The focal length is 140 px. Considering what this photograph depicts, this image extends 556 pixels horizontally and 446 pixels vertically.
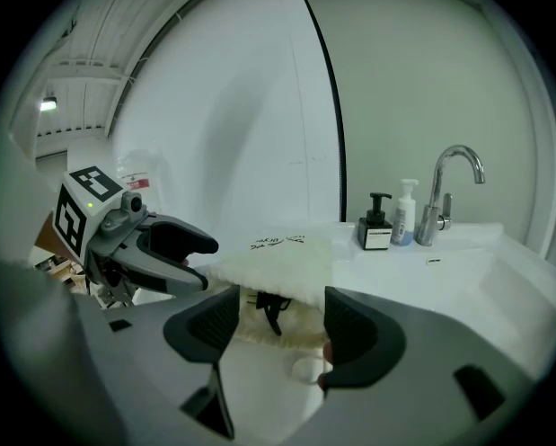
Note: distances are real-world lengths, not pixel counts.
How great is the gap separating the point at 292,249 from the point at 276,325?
117mm

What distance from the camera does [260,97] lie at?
1.208 feet

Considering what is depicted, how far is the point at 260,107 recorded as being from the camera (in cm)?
38.1

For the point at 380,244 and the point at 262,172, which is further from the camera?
the point at 262,172

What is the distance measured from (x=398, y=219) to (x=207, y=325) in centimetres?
40.7

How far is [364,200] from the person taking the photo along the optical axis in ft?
1.552

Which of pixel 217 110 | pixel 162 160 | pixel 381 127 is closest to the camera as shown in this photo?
pixel 381 127

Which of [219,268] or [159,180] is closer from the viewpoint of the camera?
[219,268]

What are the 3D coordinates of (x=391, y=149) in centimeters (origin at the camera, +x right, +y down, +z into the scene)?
(42.0, -27.2, 37.7)

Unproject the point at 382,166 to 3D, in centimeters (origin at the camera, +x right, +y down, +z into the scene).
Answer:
(39.0, -21.0, 41.0)

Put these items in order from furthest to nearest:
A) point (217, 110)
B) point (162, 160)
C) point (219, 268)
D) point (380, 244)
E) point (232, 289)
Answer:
point (162, 160) > point (217, 110) > point (380, 244) > point (219, 268) > point (232, 289)

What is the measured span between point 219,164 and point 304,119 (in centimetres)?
37.2

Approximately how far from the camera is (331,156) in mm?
353

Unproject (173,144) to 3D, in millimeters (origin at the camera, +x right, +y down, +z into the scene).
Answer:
(-612, -457, 614)

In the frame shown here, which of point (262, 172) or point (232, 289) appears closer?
point (232, 289)

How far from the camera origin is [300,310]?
0.181 metres

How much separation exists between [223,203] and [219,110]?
40.4 centimetres

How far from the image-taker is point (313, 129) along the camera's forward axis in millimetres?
346

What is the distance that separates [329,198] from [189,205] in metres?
0.725

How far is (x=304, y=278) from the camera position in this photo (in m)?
0.145

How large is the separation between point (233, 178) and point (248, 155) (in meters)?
0.111

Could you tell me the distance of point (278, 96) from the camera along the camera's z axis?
13.66 inches

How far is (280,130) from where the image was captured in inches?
15.11
